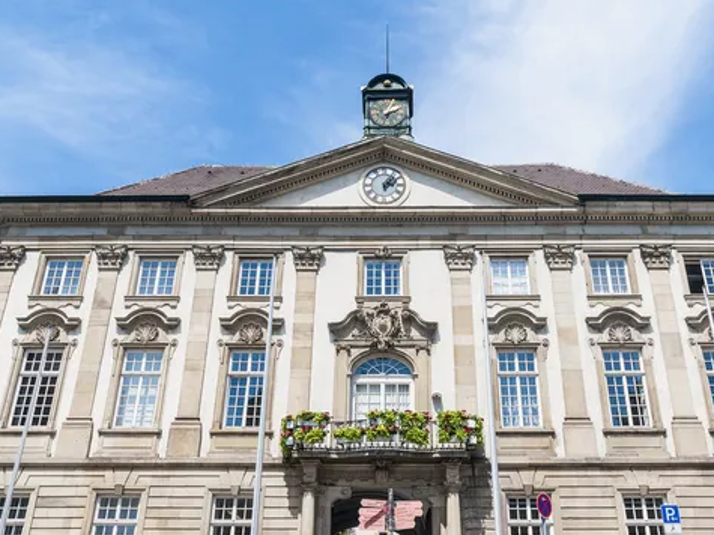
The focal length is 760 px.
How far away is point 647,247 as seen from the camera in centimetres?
2762

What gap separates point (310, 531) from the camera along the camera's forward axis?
23.0 metres

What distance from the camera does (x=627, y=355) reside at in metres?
25.9

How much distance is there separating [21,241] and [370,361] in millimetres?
13935

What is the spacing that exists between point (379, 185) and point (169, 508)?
1375cm

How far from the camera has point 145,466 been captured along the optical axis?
2451 cm

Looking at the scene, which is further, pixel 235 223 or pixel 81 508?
pixel 235 223

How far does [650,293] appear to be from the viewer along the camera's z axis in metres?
26.9

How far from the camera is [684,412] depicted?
24.6 meters

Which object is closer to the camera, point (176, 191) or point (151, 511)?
point (151, 511)

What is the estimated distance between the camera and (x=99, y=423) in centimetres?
2539

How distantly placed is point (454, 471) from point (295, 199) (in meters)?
11.9

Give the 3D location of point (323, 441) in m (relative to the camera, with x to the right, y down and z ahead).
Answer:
(-1.03, 5.45, 23.89)

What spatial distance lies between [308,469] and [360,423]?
7.24 ft

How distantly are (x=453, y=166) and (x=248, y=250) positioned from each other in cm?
838

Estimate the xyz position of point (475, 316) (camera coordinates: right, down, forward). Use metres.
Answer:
(4.19, 1.72, 26.63)

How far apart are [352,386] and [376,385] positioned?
0.83 m

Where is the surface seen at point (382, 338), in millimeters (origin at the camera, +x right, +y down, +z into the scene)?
(883, 2454, 26079)

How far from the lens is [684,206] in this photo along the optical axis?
91.6 feet

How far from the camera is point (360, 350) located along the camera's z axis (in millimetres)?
26205
